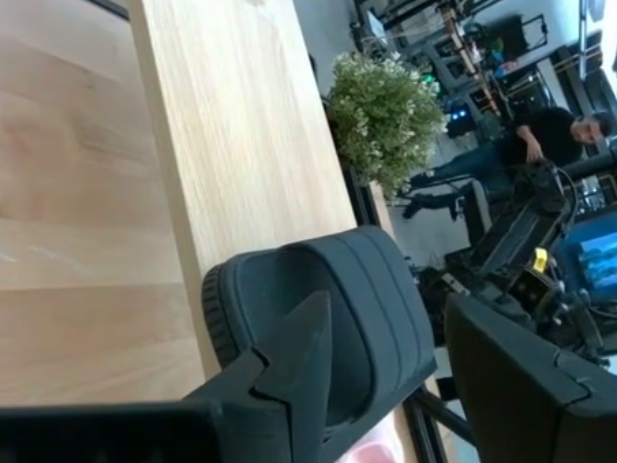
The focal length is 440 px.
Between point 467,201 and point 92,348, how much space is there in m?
1.048

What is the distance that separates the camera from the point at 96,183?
0.358 meters

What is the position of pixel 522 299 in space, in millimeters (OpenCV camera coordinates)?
(261, 84, 518)

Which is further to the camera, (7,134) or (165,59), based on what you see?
(7,134)

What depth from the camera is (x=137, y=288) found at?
35.8cm

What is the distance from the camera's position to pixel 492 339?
0.250 ft

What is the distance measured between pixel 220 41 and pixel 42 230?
0.173m

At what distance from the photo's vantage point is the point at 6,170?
30.5cm

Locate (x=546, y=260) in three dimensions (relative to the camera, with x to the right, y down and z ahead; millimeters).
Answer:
(360, 43, 636)

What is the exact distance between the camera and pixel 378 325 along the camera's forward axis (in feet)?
0.683

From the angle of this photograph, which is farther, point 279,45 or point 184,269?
point 279,45

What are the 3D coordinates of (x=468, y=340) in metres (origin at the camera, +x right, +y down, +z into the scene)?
(0.032, 0.022, 0.086)

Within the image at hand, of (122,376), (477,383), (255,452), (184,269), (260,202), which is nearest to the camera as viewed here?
(255,452)

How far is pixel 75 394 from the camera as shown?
11.60 inches

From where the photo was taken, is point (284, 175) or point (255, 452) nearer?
point (255, 452)

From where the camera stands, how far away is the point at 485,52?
3.907m

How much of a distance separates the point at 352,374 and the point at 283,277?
0.053 m

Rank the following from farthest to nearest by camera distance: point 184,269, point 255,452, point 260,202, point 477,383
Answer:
point 260,202 → point 184,269 → point 477,383 → point 255,452

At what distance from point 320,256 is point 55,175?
0.759ft

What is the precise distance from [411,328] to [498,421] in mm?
159

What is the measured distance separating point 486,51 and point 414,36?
715 millimetres

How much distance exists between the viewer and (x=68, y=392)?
29.1cm

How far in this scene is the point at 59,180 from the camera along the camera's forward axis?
0.333m
